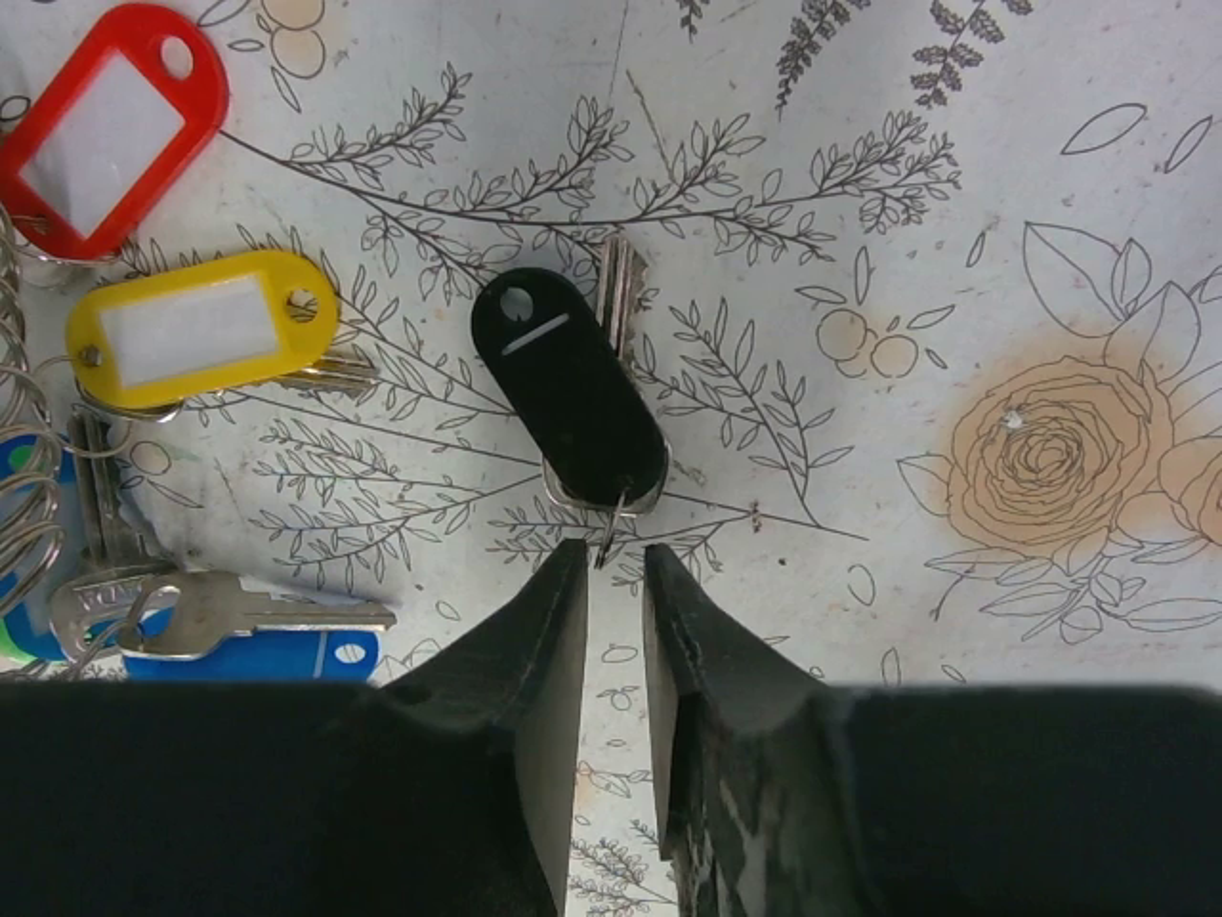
Toward the yellow key at column 163, row 339: must the black-tagged key at column 541, row 342 shift left or right in the frame?
Answer:
Left.
Would a 10mm gap between the fingers be wide enough for the black-tagged key at column 541, row 342?
Answer:
No.
Looking at the gripper camera image, is the yellow key at column 163, row 339 wider than 8mm?
Answer:
Yes.
